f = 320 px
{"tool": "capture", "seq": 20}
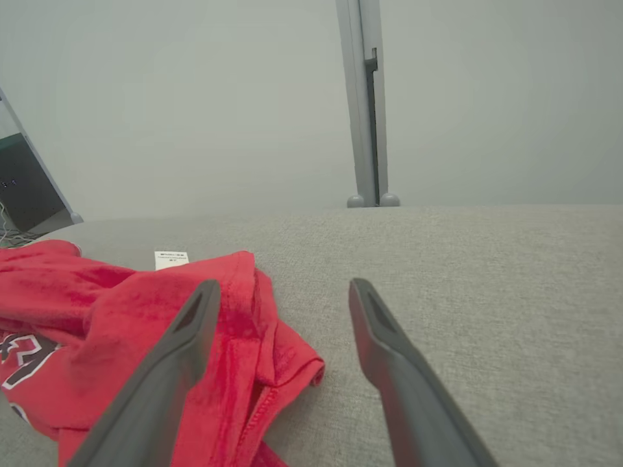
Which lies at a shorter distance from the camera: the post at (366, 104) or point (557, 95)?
Point (557, 95)

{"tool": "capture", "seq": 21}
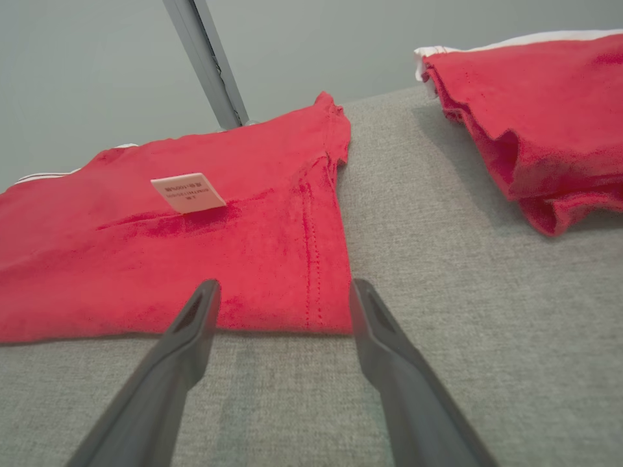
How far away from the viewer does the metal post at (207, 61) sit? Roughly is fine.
~0.58 m

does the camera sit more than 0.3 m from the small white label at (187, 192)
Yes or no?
No

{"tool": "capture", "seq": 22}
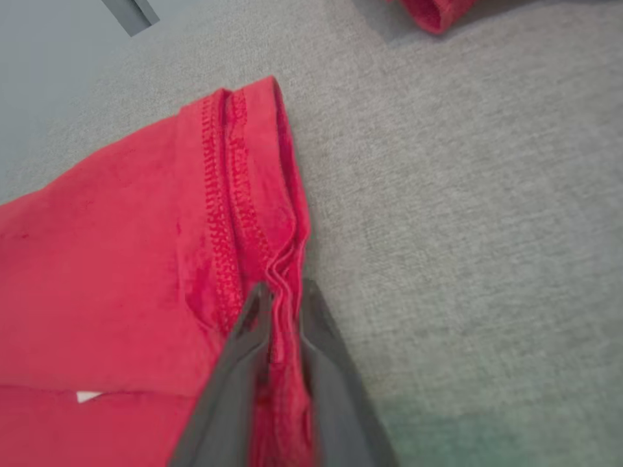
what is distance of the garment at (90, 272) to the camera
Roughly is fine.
~0.11 m

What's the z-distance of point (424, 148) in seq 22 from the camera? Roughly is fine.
~0.10 m

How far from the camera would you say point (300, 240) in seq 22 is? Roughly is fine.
~0.10 m

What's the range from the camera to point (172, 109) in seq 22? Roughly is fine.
~0.15 m

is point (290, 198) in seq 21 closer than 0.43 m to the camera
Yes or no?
Yes

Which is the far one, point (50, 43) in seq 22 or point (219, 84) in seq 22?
Point (50, 43) in seq 22

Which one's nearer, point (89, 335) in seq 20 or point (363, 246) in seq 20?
Point (89, 335) in seq 20

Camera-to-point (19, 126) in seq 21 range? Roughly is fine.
~0.64 m

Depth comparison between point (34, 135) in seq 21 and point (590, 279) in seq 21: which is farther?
Point (34, 135) in seq 21

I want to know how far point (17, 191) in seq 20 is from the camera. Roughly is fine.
~1.52 m

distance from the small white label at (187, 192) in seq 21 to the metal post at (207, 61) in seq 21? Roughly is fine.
~0.51 m

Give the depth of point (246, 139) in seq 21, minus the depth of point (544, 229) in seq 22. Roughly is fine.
0.19 m

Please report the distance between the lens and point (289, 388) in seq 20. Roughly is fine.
~0.14 m

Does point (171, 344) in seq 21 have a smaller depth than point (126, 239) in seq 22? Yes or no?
Yes

